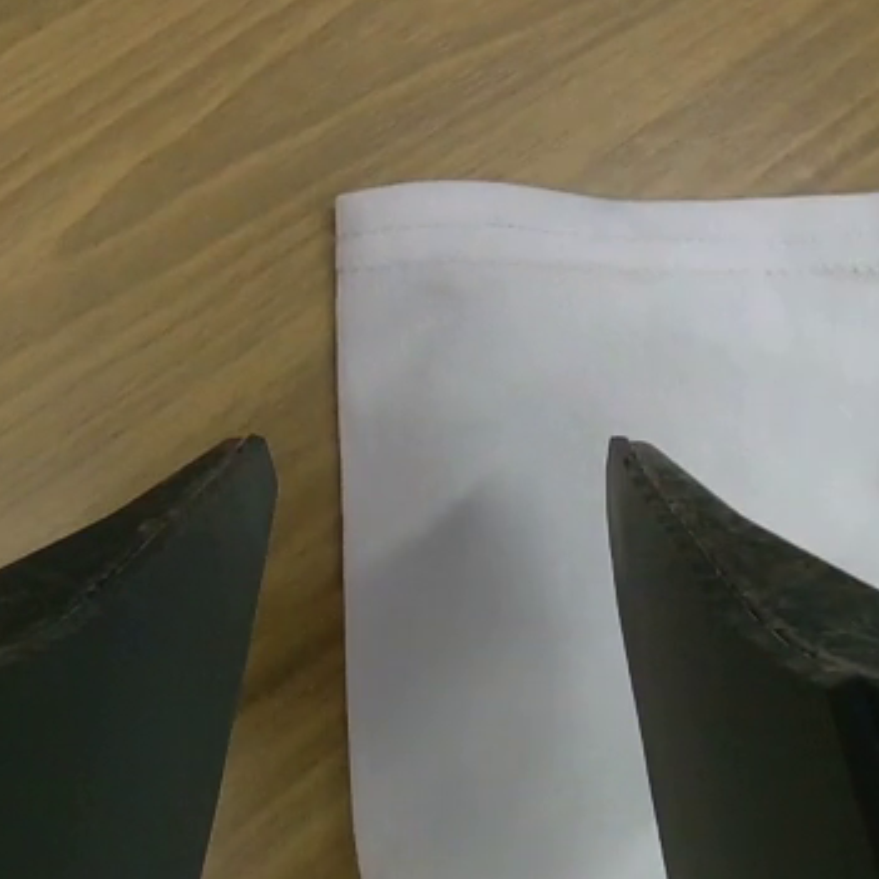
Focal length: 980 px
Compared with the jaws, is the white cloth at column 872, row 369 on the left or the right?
right
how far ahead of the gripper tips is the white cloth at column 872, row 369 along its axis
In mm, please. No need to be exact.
41
